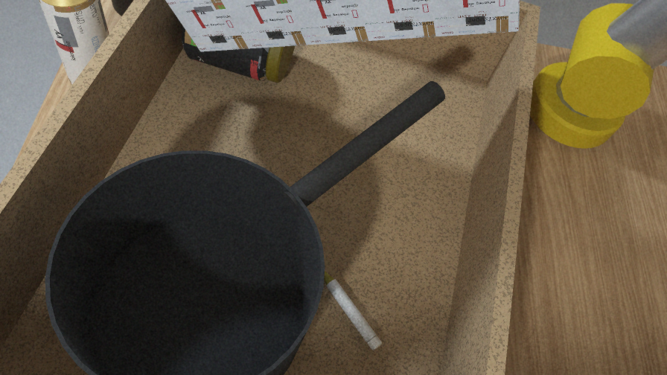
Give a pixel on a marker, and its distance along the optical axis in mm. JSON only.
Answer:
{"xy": [352, 312], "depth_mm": 514}

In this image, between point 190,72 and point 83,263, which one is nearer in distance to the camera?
point 83,263

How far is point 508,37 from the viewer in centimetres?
65.0

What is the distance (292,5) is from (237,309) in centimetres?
27.9

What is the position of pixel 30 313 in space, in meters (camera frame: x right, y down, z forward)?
(-0.265, 0.111, 0.480)

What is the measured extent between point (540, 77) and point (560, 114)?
5.8cm

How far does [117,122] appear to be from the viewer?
0.547 metres

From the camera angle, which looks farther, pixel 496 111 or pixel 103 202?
pixel 496 111

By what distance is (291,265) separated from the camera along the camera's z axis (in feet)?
1.746

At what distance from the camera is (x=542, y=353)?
1.763ft

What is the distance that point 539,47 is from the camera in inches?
30.17

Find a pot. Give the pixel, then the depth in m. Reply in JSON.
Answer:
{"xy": [200, 260], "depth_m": 0.525}

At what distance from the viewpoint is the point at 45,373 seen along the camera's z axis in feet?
1.502

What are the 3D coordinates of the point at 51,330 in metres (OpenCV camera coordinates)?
(-0.245, 0.125, 0.476)

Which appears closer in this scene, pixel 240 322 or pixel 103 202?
pixel 103 202

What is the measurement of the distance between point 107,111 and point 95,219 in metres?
0.123

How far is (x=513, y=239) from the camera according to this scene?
1.500 feet

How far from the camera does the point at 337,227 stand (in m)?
0.570

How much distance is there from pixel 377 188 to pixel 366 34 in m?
0.175
